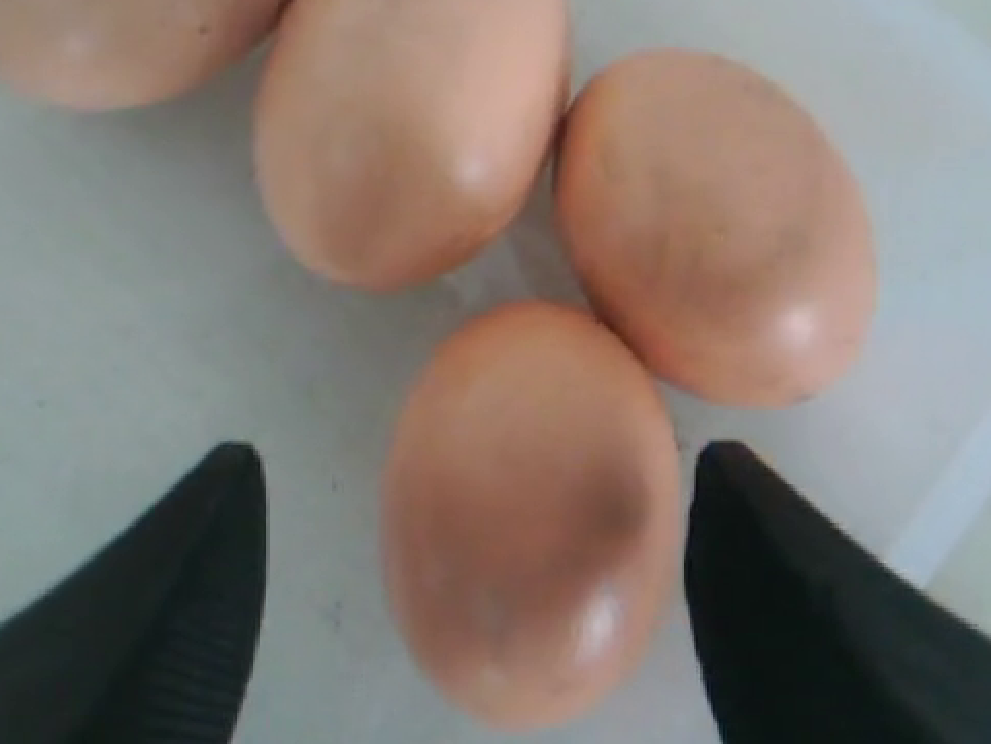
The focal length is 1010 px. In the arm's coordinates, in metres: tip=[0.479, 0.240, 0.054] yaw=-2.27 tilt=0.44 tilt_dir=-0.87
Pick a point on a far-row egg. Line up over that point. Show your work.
Far-row egg: pixel (532, 514)
Spot straight below the gripper: (487, 504)
Offset right in the image ≈ 0.006 m
Offset up in the image ≈ -0.001 m
Image right, in the arm's axes = (cos(yaw), sin(yaw)) = (cos(-2.27), sin(-2.27)) = (-0.644, -0.765)
Image up, in the arm's axes = (-sin(yaw), cos(yaw)) = (0.765, -0.644)
Move = offset right × image right + offset up × image up = 0.006 × (-0.644, -0.765) + (-0.001) × (0.765, -0.644) = (-0.005, -0.004) m
Goal = tip + move = (0.479, 0.240) + (-0.005, -0.004) = (0.474, 0.236) m
Length of the move = √((-0.005)² + (-0.004)²) = 0.006 m
Lined up to begin with (within 0.02 m)? 0.006 < 0.02, so yes
